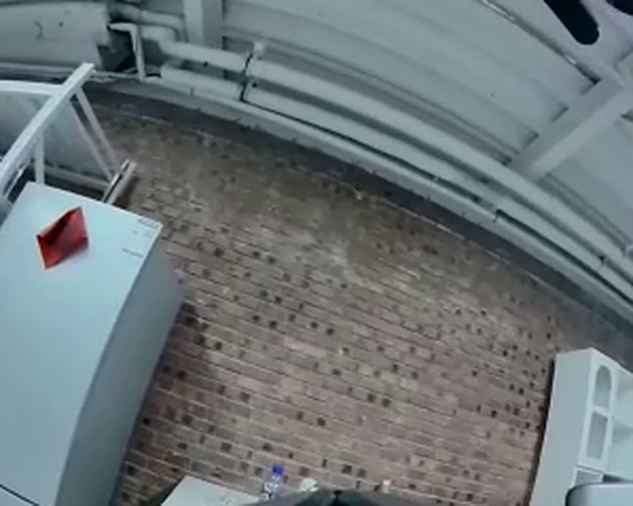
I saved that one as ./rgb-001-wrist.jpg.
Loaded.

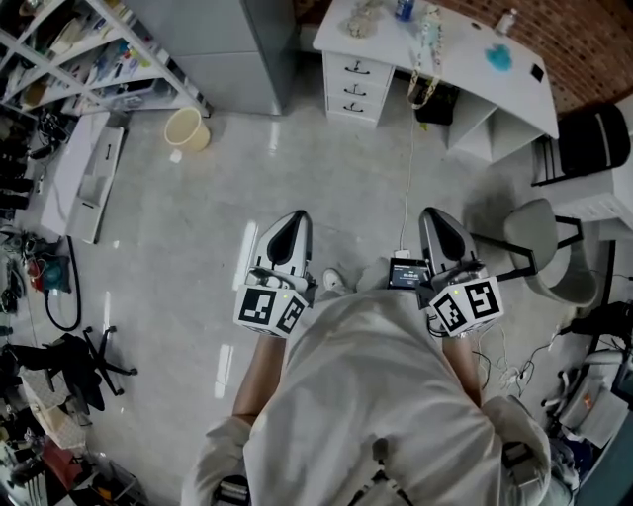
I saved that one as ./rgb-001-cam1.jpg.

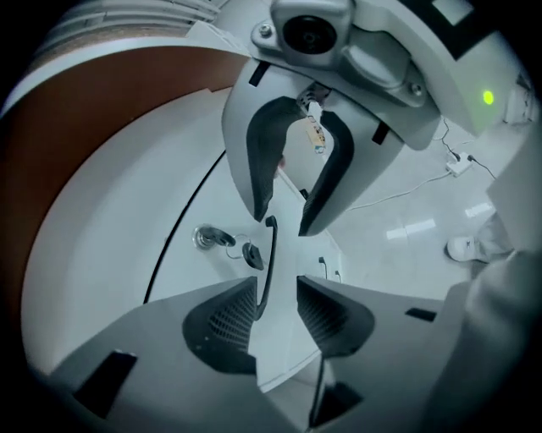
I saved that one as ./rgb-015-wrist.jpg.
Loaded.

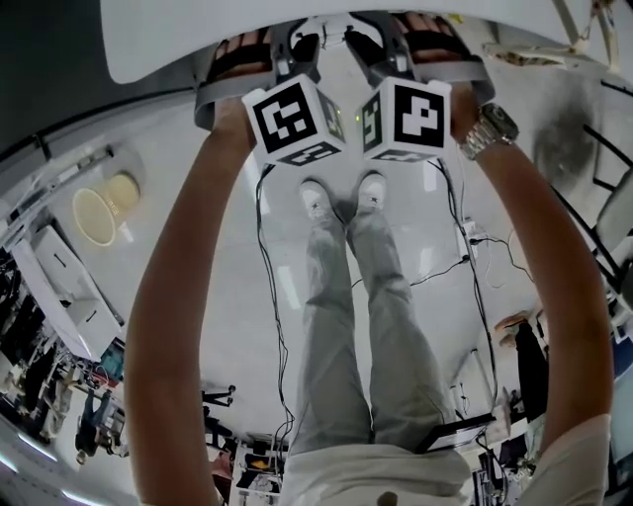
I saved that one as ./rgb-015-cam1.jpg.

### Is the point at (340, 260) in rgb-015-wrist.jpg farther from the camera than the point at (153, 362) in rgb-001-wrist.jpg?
no

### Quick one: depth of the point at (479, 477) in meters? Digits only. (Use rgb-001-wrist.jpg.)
1.27

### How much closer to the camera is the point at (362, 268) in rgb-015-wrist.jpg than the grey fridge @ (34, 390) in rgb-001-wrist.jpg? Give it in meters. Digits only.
0.13

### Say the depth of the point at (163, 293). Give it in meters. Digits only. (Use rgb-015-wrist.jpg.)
0.08

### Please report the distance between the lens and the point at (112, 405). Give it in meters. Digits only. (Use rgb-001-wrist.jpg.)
0.84

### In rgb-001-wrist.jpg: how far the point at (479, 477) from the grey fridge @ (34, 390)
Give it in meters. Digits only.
1.91

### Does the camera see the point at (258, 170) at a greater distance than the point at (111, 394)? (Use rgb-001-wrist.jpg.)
yes

